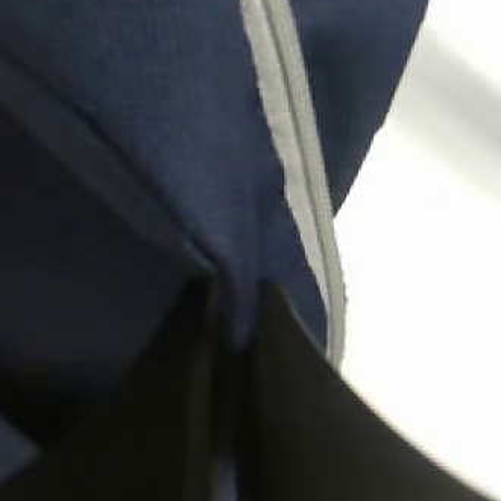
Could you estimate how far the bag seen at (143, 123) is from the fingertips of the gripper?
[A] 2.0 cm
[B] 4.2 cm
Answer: [B] 4.2 cm
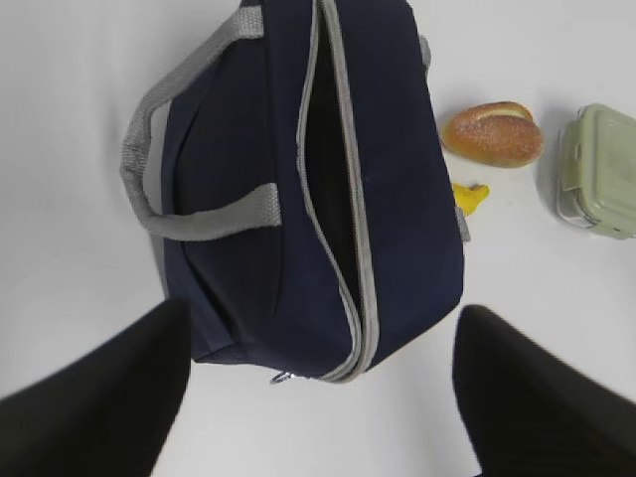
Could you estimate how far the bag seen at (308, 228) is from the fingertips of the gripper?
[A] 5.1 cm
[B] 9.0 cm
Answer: [B] 9.0 cm
